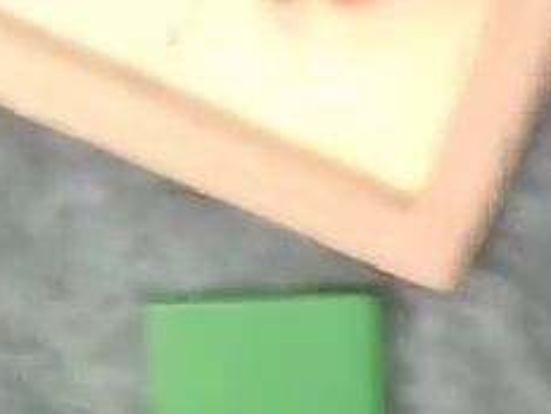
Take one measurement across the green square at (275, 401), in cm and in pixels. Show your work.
Real size ≈ 4.0 cm
Endpoints: (148, 404), (393, 399)
Size in pixels = √((393 − 148)² + (404 − 399)²) = 245 px
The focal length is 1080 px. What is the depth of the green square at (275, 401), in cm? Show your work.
Distance = focal length × real size / size in pixels = 1080 × 4.0 / 245 = 17.6 cm
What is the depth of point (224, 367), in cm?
17.3
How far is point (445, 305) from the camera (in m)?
0.177
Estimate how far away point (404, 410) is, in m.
0.182
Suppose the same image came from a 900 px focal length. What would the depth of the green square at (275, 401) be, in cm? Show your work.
Distance = focal length × real size / size in pixels = 900 × 4.0 / 245 = 14.7 cm
